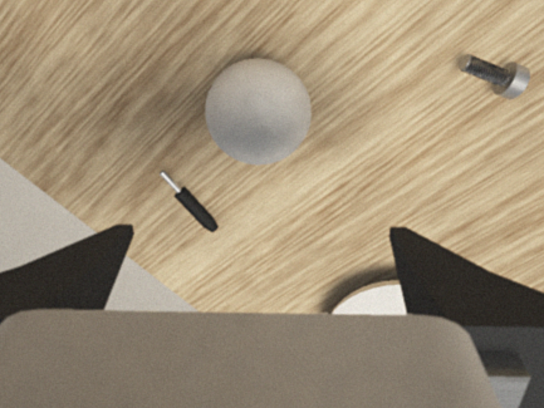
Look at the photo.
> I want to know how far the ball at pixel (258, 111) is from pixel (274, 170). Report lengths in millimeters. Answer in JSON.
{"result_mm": 82}
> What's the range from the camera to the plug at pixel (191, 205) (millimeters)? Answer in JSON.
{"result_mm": 283}
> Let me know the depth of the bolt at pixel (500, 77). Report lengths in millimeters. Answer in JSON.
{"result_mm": 221}
